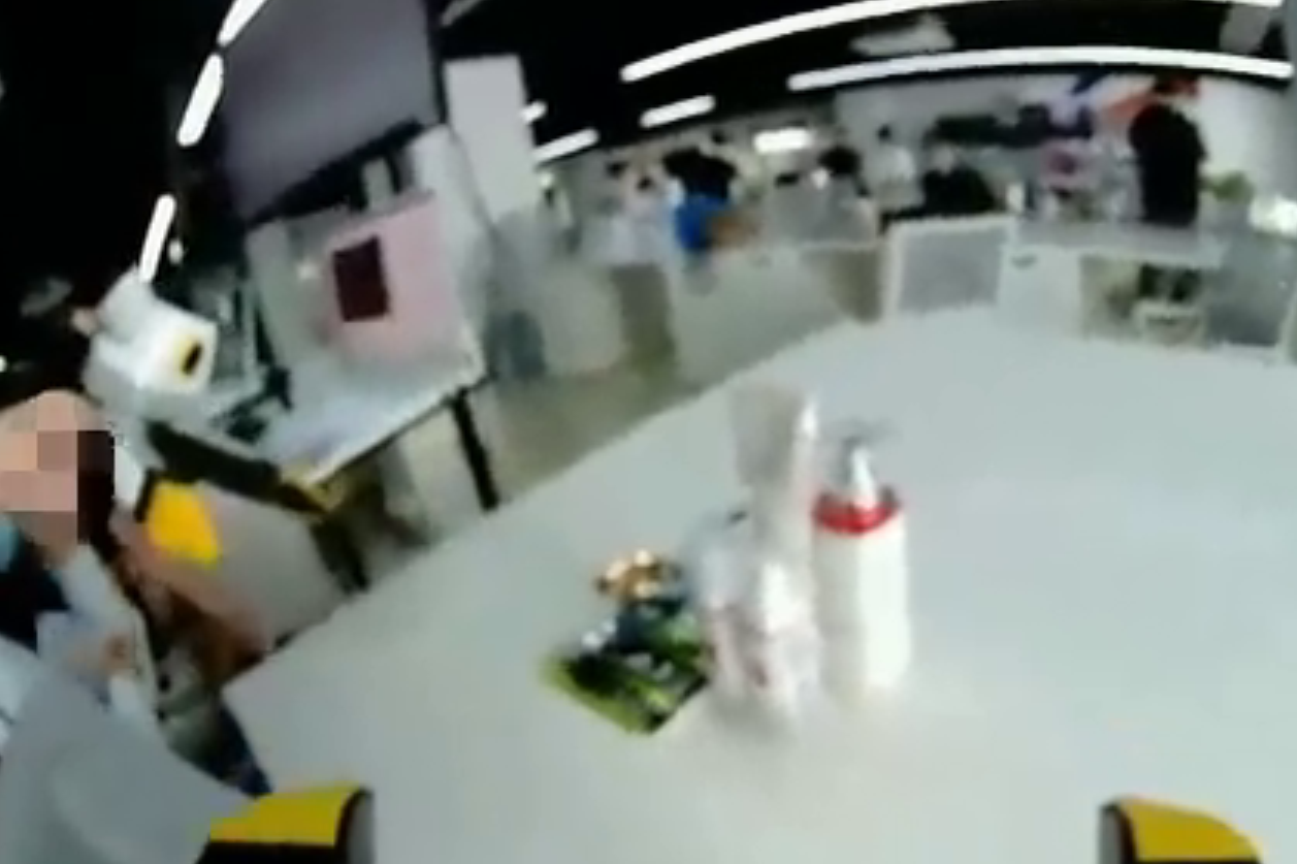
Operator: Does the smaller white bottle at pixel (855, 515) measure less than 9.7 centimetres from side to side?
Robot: Yes
